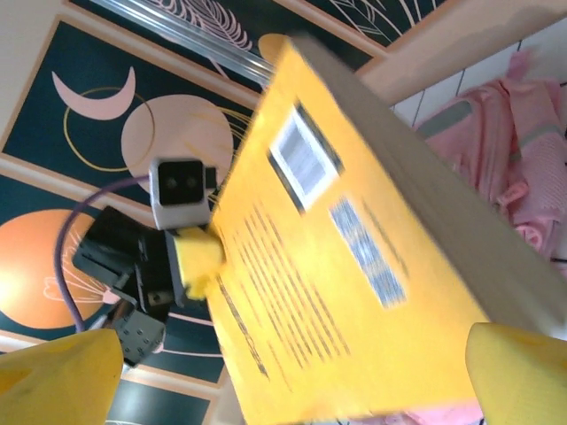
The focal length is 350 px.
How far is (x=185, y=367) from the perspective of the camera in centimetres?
83.1

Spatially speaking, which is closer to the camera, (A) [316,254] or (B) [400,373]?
(B) [400,373]

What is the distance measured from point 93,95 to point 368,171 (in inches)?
31.42

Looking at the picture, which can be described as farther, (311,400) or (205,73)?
(205,73)

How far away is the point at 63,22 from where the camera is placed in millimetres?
728

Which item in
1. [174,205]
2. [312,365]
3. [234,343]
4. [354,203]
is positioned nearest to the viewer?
[354,203]

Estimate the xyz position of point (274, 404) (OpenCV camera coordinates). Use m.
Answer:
(-0.006, 0.115, 0.214)

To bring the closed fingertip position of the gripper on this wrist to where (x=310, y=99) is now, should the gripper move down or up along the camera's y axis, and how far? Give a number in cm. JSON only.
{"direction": "up", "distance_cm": 8.5}

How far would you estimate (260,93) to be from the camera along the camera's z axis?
85.2cm

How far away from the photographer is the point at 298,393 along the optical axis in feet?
0.632

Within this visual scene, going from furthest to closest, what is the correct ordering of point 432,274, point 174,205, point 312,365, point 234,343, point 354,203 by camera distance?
point 174,205
point 234,343
point 312,365
point 354,203
point 432,274

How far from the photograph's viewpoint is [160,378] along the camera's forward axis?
2.676 feet

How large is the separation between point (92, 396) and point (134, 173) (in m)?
0.771

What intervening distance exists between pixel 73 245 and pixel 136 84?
1.249 ft

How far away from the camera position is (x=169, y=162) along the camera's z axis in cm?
30.2

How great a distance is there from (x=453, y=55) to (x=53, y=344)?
2.127 ft

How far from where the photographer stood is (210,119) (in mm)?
826

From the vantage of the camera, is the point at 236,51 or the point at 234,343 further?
the point at 236,51

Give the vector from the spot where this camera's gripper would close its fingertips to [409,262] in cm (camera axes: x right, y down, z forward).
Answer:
(4.4, -1.8, 3.3)

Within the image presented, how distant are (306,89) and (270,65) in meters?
0.726

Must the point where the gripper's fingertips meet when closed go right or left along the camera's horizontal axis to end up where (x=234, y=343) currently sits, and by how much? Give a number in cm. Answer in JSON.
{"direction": "left", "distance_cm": 3.6}

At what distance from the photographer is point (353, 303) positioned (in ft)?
0.493

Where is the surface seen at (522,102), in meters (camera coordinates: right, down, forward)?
(0.269, -0.129, 0.390)

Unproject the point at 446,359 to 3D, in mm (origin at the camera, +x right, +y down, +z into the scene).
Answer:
(56, 49, 118)

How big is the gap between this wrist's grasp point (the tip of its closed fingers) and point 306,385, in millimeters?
109

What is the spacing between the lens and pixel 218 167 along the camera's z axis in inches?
32.80
